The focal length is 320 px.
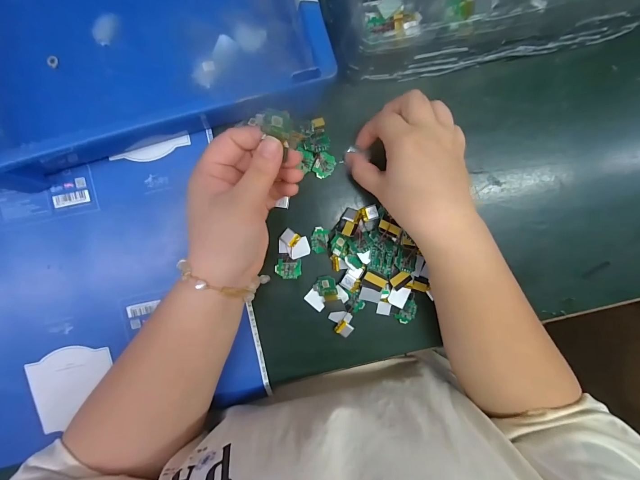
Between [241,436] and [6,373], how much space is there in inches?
9.88

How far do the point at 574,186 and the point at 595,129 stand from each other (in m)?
0.066

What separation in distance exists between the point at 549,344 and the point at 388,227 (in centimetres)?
17.7

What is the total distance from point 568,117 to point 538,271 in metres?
0.166

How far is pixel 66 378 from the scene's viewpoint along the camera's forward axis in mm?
304

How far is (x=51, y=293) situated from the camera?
11.85 inches

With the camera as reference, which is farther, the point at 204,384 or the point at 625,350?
the point at 625,350

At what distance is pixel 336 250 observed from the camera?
303 mm

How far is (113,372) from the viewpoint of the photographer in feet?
0.845

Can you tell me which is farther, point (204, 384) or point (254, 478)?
point (204, 384)

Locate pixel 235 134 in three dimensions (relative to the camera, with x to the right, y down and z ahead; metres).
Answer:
(-0.063, -0.078, 0.236)

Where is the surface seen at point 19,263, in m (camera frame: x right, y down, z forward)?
(-0.280, 0.022, 0.297)

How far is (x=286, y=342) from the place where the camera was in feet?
1.067

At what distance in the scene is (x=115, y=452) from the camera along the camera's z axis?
23.4 centimetres

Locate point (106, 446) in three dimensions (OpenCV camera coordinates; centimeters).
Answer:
(-15.7, 15.2, 23.4)

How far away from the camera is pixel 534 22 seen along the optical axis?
0.281m

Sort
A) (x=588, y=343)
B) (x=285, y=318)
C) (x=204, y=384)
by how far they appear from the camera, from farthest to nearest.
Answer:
(x=588, y=343)
(x=285, y=318)
(x=204, y=384)

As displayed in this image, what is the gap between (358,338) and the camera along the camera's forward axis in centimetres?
33.2

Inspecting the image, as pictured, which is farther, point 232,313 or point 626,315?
point 626,315

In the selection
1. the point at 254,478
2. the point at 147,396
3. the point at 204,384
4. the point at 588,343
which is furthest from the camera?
the point at 588,343

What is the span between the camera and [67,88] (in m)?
0.281

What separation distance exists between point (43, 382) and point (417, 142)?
40.5 centimetres

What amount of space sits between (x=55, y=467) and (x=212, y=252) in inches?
7.79
